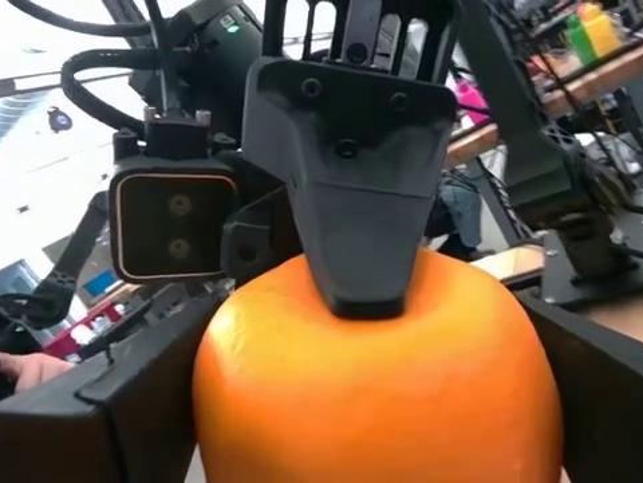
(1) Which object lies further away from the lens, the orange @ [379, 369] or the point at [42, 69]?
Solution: Looks like the point at [42, 69].
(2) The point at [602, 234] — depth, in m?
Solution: Maybe 0.422 m.
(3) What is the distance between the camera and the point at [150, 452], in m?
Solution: Around 0.073 m.
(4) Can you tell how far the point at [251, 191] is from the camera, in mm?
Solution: Estimated at 161 mm.
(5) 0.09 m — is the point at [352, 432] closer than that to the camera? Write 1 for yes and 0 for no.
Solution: 1
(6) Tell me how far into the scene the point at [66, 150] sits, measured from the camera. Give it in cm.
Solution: Depth: 452.1 cm.
